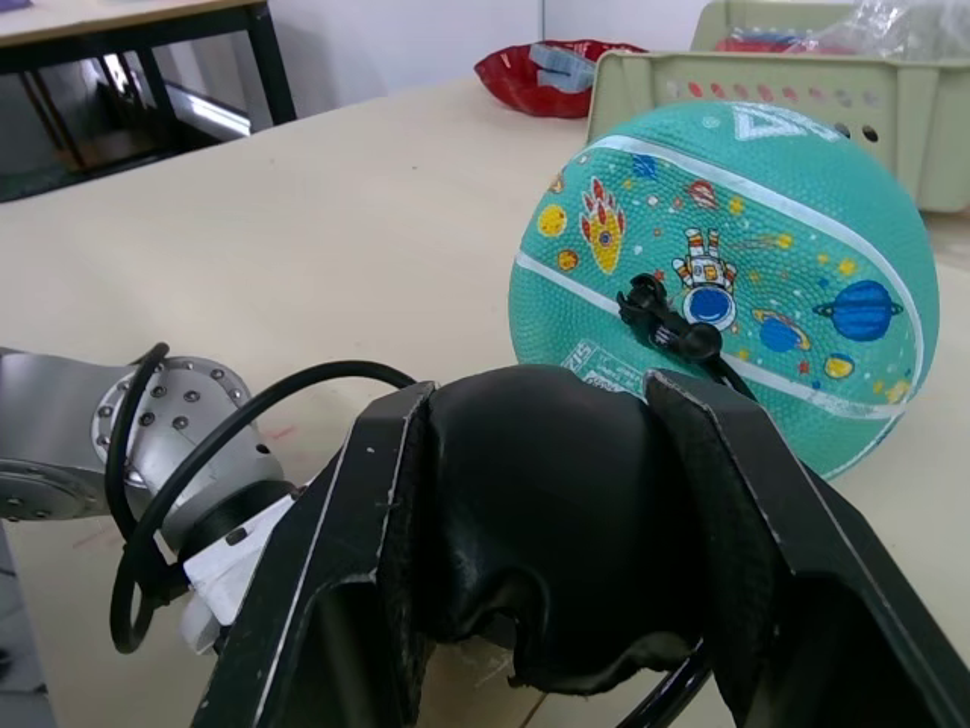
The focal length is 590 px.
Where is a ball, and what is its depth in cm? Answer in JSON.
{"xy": [779, 238], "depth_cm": 20.4}
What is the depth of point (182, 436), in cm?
21.5
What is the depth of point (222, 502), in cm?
20.7
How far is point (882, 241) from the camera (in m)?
0.197
